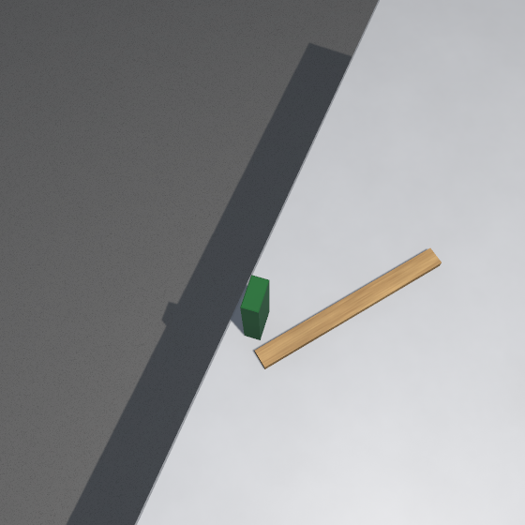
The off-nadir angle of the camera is 23°.
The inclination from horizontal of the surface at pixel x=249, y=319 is 90°.
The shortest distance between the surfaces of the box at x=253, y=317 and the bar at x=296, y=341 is 0.7 cm.
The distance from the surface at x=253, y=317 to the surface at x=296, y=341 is 6.9 cm.
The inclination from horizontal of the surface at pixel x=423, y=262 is 0°.
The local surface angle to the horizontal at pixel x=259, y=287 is 0°.
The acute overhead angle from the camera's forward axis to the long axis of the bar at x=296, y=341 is 61°.
